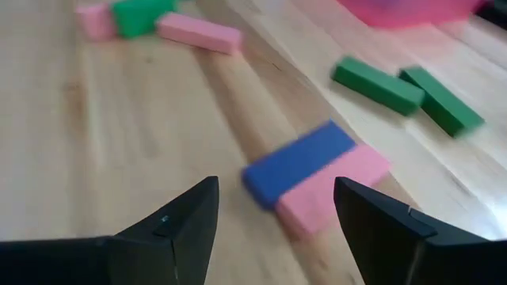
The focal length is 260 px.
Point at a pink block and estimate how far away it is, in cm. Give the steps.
Position in the image: (194, 32)
Endpoints: (158, 22), (240, 43)
Size in the image = sqrt((240 - 158)^2 + (43 - 22)^2) = 85 px
Actual size ≈ 7.8 cm
Depth = focal length * actual size / size in the image = 260 * 7.8 / 85 = 23.9 cm
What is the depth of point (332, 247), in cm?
13.7
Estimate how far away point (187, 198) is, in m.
0.083
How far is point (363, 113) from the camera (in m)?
0.208
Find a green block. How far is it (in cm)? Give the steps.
Position in the image: (388, 90)
Endpoints: (337, 64), (419, 106)
Size in the image = sqrt((419 - 337)^2 + (106 - 64)^2) = 92 px
Actual size ≈ 7.2 cm
Depth = focal length * actual size / size in the image = 260 * 7.2 / 92 = 20.3 cm
